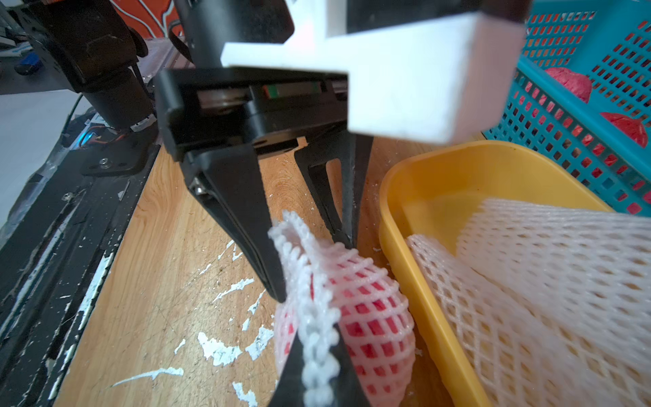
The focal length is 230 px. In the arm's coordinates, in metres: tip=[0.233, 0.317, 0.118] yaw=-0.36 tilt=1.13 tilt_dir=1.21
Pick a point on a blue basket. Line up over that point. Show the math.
Blue basket: pixel (554, 122)
Where the gripper would land: (320, 328)
Error right in the picture ~ 0.213 m
Error up in the picture ~ 0.160 m
Picture right, in the arm's axes = (cos(yaw), sin(yaw)) = (cos(-0.36), sin(-0.36)) = (0.936, -0.352)
Picture up, in the arm's axes = (-sin(yaw), cos(yaw)) = (0.352, 0.936)
Move = error right * picture right + error up * picture up = 0.213 * (0.936, -0.352) + 0.160 * (0.352, 0.936) = (0.256, 0.075) m
Goal = tip + move = (0.233, 0.317) + (0.256, 0.075) = (0.489, 0.392) m
Distance to move = sqrt(0.256**2 + 0.075**2) = 0.267 m
Lined up before moving (within 0.02 m)? 0.267 >= 0.02, so no
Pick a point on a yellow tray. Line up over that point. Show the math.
Yellow tray: pixel (435, 188)
Where the gripper would land: (320, 328)
Error right in the picture ~ 0.122 m
Error up in the picture ~ 0.138 m
Picture right, in the arm's axes = (cos(yaw), sin(yaw)) = (cos(-0.36), sin(-0.36)) = (0.936, -0.352)
Picture up, in the arm's axes = (-sin(yaw), cos(yaw)) = (0.352, 0.936)
Move = error right * picture right + error up * picture up = 0.122 * (0.936, -0.352) + 0.138 * (0.352, 0.936) = (0.163, 0.086) m
Goal = tip + move = (0.233, 0.317) + (0.163, 0.086) = (0.396, 0.403) m
Distance to move = sqrt(0.163**2 + 0.086**2) = 0.184 m
Lined up before moving (within 0.02 m)? 0.184 >= 0.02, so no
